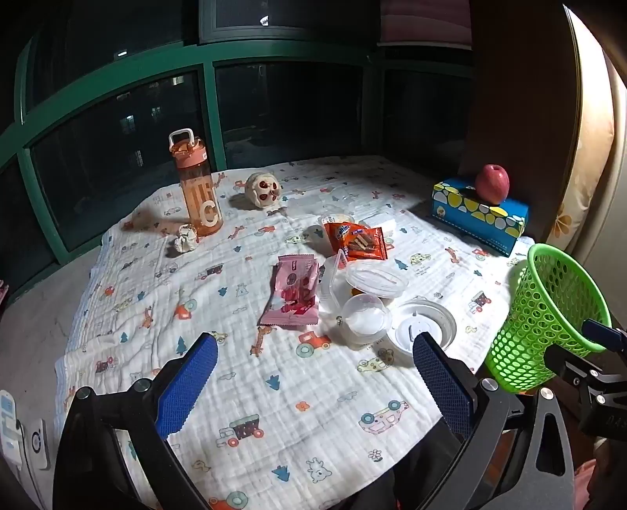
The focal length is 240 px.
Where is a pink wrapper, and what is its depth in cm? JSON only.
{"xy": [292, 305], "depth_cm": 32.1}
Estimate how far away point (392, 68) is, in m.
0.656
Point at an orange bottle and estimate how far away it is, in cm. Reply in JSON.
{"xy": [190, 153], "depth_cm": 37.5}
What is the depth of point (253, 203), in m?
0.601
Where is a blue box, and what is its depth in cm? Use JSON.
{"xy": [497, 225], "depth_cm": 37.8}
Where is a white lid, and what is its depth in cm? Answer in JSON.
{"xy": [375, 271], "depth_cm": 38.8}
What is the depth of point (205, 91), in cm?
48.2
